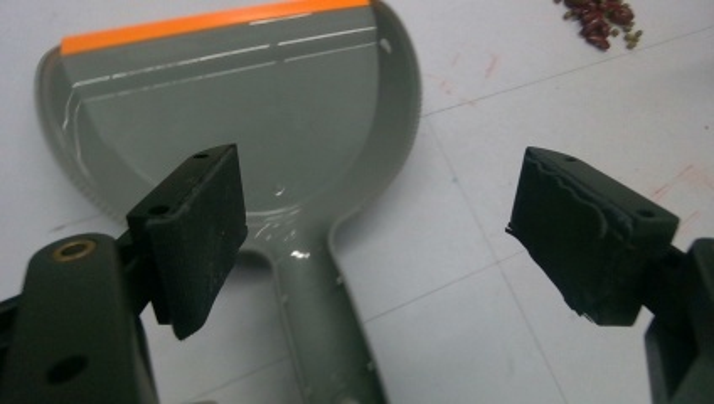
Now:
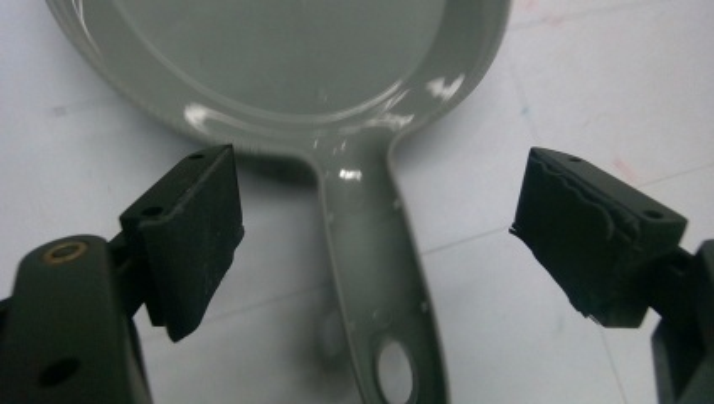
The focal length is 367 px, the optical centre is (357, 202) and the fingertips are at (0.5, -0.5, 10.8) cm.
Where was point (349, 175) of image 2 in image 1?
[300, 256]
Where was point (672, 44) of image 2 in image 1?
[571, 111]
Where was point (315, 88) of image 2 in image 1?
[273, 185]
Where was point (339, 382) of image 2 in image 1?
out of view
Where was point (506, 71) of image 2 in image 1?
[434, 148]
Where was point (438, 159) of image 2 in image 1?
[383, 231]
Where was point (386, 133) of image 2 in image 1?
[328, 220]
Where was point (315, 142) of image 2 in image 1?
[268, 234]
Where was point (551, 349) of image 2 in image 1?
[506, 391]
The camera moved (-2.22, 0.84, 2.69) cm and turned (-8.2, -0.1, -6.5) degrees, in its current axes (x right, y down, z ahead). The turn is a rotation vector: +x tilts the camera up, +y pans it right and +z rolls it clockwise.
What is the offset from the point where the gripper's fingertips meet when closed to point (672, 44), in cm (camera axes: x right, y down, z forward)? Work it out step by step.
Match in image 1: (571, 111)
Lens distortion: small
Without the rotation = (571, 111) rotated by (8.2, 0.1, 6.5) degrees = (593, 79)
Shift in x = 593 - 672 = -79 px
Pixels from centre = 593 - 357 = 236 px
Depth = (focal length * move right - pixels from centre * move ahead) / shift = (367 * (-2.22) - 236 * 2.69) / (-79) = (-814.74 - 634.84) / (-79) = -1449.58 / (-79) = 18.3 cm
Right of the camera ≈ 15.9 cm
Down from the camera ≈ -8.0 cm
From the fingertips = (right, down, depth) - fingertips = (15.9, -8.0, 18.3) - (0.5, -0.5, 10.8) = (15.4, -7.5, 7.5) cm
Between the fingers? no
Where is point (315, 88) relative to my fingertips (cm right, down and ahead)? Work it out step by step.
Match in image 1: (273, 185)
Lens distortion: small
Without the rotation = (273, 185) rotated by (8.2, 0.1, 6.5) degrees = (278, 122)
Shift in x = 278 - 315 = -37 px
Pixels from centre = 278 - 357 = -79 px
Depth = (focal length * move right - pixels from centre * move ahead) / shift = (367 * (-2.22) - (-79) * 2.69) / (-37) = (-814.74 - (-212.51)) / (-37) = -602.23 / (-37) = 16.3 cm
Right of the camera = (x - centre x) * depth / focal length = (315 - 357) * 16.3 / 367 = -1.9 cm
Down from the camera = (y - centre y) * depth / focal length = (88 - 202) * 16.3 / 367 = -5.1 cm
From the fingertips = (right, down, depth) - fingertips = (-1.9, -5.1, 16.3) - (0.5, -0.5, 10.8) = (-2.4, -4.6, 5.5) cm
Between the fingers? no
